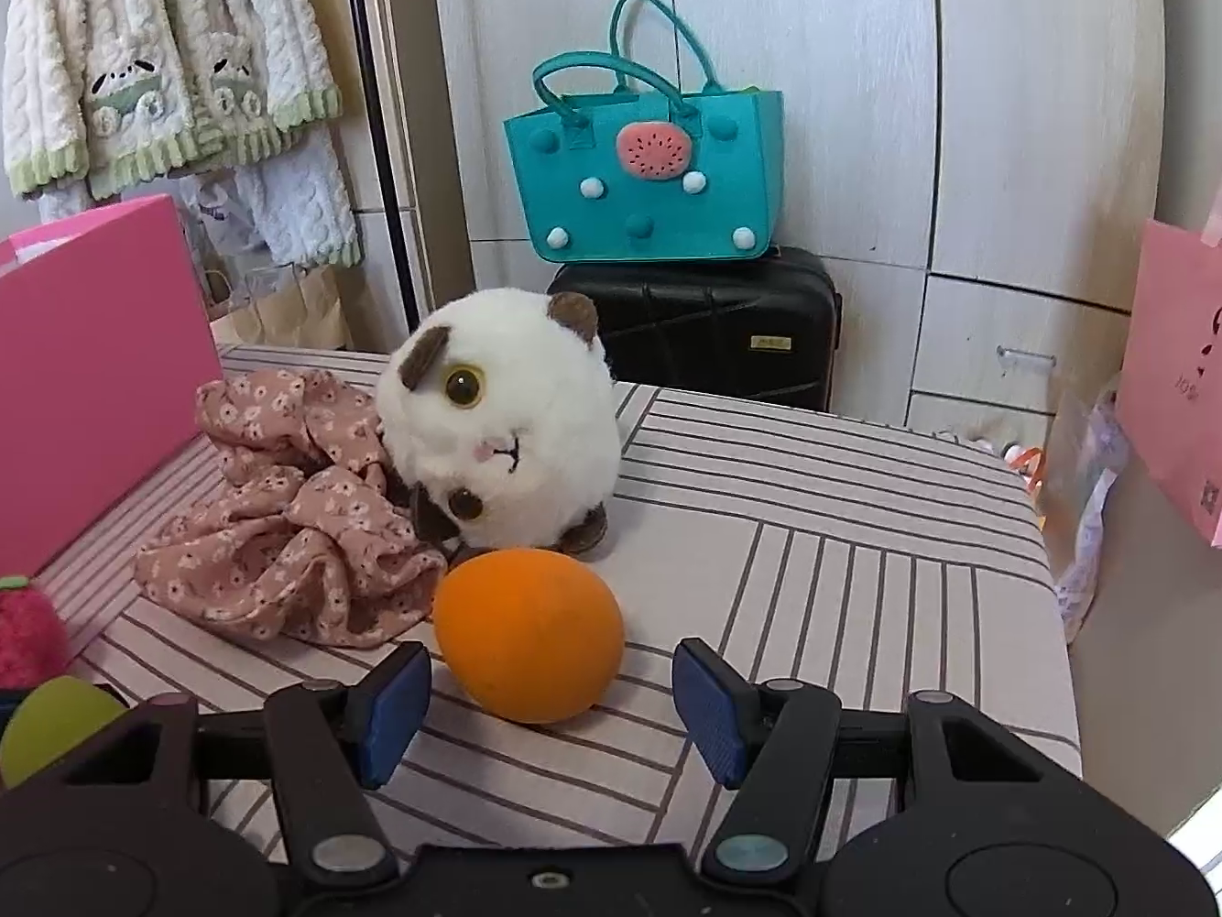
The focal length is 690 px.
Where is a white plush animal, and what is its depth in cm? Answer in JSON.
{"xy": [502, 425], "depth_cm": 16.8}
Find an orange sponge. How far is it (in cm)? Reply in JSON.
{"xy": [529, 632], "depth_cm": 14.2}
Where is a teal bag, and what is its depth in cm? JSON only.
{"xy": [647, 171], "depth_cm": 69.7}
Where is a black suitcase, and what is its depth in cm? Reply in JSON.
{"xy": [720, 328], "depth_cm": 75.1}
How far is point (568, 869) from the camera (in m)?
0.06
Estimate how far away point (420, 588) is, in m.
0.19
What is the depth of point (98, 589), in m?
0.21
